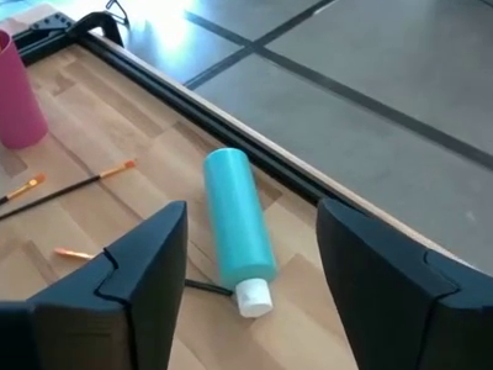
Input: For a two-finger grasp, how wide is the teal bottle (mm)?
Output: About 46 mm across.
Input: How long does the teal bottle measure from end to end (mm)?
Output: Around 163 mm, longest side.
Input: In this picture, how far from the camera is the teal bottle (mm)?
Output: Around 336 mm.
